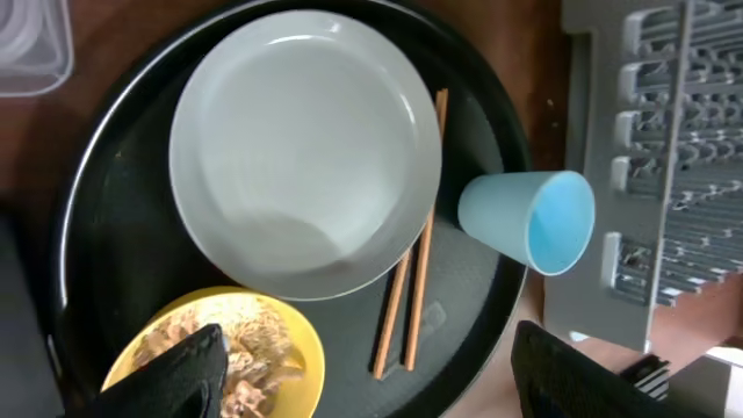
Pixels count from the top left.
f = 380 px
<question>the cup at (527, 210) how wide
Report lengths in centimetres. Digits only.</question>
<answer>6.8</answer>
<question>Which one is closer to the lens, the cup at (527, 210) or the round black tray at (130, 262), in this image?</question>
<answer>round black tray</answer>
